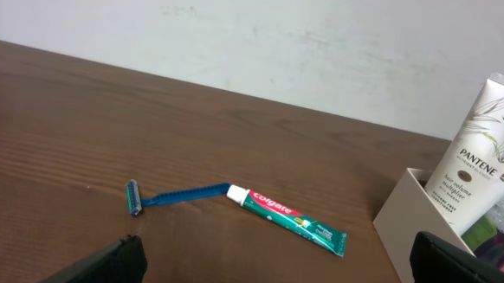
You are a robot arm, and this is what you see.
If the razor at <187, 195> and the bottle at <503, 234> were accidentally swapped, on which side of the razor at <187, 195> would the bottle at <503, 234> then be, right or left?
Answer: left
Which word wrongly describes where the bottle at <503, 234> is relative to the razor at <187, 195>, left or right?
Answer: left
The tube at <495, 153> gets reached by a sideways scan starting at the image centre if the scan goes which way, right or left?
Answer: right
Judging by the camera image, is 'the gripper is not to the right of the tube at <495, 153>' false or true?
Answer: true
